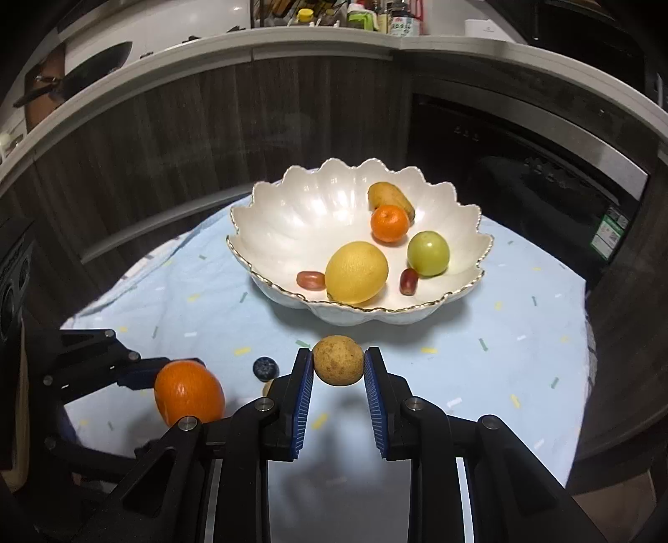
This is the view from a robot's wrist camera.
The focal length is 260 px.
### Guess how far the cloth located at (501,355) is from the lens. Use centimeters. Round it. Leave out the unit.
21

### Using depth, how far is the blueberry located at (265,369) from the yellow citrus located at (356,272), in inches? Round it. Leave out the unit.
4

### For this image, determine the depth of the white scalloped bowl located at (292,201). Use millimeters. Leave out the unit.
337

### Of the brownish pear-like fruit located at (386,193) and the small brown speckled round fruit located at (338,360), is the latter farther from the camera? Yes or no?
No.

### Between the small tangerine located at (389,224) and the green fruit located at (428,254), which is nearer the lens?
green fruit

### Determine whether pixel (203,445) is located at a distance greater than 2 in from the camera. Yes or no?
Yes.

